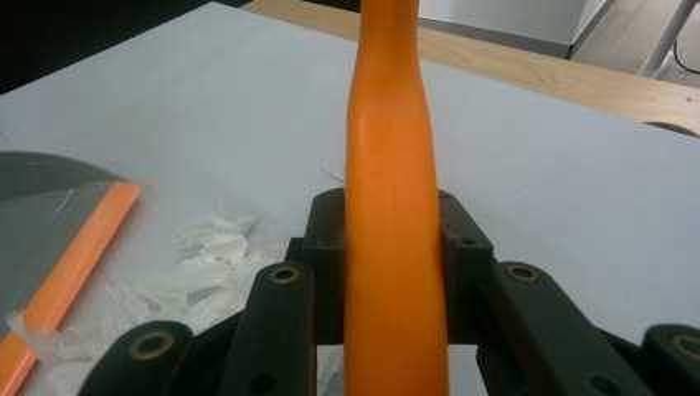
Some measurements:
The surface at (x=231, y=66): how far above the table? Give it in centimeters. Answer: 0.0
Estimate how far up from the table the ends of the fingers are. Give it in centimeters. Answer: 8.3
